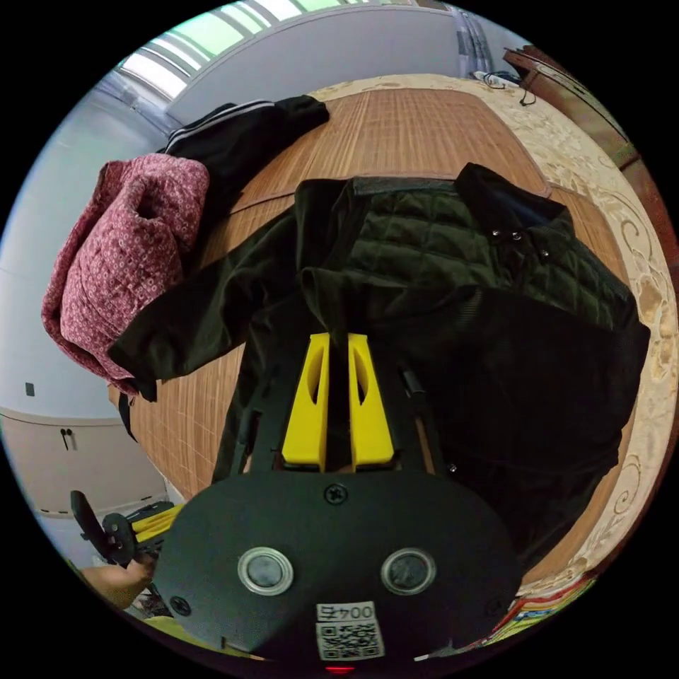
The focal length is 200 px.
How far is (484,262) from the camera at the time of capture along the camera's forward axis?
0.550 ft

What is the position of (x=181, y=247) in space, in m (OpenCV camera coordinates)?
(-0.336, -0.203, 0.301)

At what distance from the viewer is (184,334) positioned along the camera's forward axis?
1.028ft

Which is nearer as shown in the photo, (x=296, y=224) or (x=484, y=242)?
(x=484, y=242)

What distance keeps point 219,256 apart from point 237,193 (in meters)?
0.19

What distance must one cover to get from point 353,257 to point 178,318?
343mm

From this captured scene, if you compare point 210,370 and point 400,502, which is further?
point 210,370

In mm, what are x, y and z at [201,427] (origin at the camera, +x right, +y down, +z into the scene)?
(-255, 152, 287)

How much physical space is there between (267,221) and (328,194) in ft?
0.46

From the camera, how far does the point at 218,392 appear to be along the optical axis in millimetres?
279

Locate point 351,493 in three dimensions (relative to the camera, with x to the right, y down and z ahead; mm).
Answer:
(3, 41, 45)

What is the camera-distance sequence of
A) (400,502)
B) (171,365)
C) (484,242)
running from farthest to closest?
(171,365)
(484,242)
(400,502)

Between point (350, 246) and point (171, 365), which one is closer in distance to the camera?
point (350, 246)

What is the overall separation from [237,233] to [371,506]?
45.5cm

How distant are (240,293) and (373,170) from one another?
0.912 ft

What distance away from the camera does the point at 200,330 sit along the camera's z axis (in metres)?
0.31

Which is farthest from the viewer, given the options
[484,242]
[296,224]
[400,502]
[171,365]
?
[171,365]

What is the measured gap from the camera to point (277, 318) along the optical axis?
21.1 centimetres

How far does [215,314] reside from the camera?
11.64 inches

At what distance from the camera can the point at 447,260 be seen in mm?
182

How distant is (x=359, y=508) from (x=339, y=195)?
31.6cm

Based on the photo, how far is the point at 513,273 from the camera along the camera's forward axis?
15.4 cm

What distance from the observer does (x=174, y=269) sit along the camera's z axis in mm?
293
